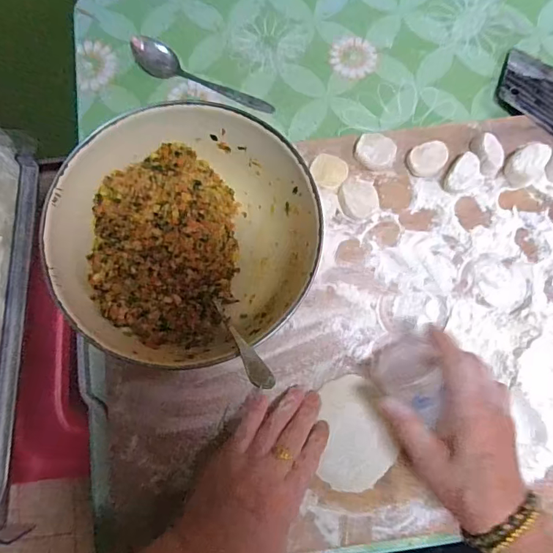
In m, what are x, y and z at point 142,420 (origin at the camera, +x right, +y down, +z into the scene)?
(-0.113, 0.122, 0.392)

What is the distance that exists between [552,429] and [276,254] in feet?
0.894

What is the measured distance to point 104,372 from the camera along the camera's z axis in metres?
0.405

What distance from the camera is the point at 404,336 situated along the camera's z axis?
0.406 m

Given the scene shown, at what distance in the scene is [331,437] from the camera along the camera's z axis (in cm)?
38.6

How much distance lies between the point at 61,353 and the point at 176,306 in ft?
0.740

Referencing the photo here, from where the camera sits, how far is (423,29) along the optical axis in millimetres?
498

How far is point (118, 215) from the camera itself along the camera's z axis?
373 millimetres

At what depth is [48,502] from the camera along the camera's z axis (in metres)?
0.883

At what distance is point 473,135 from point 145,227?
0.324 metres

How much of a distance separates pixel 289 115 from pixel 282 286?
0.192 m

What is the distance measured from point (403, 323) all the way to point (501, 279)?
0.325 feet

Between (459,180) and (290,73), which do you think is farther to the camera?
(290,73)

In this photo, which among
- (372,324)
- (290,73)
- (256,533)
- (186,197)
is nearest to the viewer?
(256,533)

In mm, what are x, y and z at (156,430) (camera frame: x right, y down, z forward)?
(-102, 131, 391)

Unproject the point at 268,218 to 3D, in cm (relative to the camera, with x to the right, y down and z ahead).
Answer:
(-0.7, -5.3, 42.0)

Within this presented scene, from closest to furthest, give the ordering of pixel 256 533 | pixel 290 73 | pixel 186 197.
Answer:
pixel 256 533 → pixel 186 197 → pixel 290 73

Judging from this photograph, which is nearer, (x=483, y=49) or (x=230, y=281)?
(x=230, y=281)

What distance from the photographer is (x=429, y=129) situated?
1.488 feet

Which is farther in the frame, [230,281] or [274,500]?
[230,281]

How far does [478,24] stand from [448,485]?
1.520 feet

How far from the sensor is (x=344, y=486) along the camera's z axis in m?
0.379

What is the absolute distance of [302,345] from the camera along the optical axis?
0.405 m
